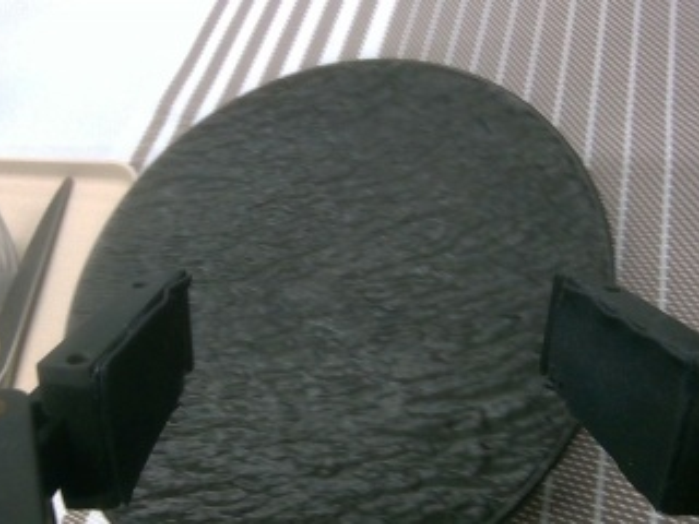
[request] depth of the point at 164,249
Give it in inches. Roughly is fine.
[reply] 8 in
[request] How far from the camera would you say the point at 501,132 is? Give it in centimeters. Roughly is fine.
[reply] 18 cm
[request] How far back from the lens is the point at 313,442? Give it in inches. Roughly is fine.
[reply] 6 in
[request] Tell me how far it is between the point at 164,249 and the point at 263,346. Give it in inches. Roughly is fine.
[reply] 3 in
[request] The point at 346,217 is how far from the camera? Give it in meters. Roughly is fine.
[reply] 0.19 m
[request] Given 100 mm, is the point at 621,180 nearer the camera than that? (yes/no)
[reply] no
